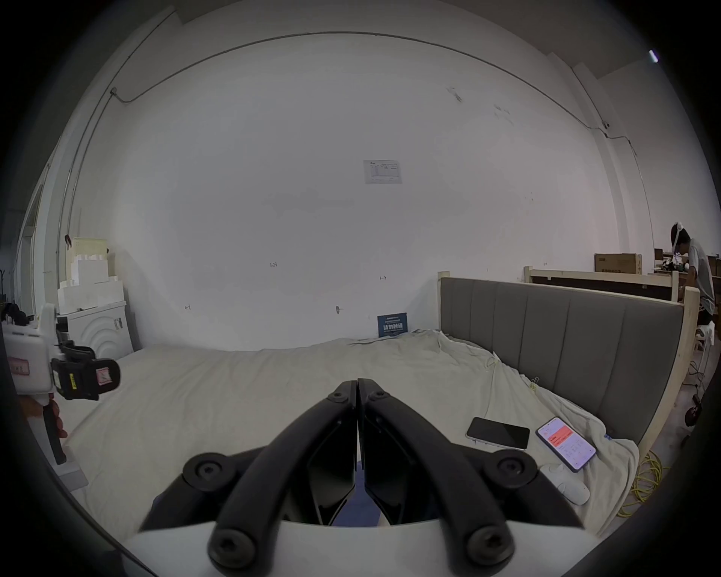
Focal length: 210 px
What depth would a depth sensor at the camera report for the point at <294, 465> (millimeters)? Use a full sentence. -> From where the picture was taken, the point at <294, 465> is about 45 millimetres away.
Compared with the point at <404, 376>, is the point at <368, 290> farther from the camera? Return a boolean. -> True
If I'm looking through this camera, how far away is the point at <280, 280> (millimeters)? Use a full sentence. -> The point at <280, 280> lies at roughly 1139 millimetres from the camera.
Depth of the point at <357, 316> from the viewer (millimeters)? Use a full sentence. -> The distance from the camera to the point at <357, 316> is 1207 millimetres.
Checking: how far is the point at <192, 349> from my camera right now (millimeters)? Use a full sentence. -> The distance between the lens and the point at <192, 349> is 1041 millimetres.
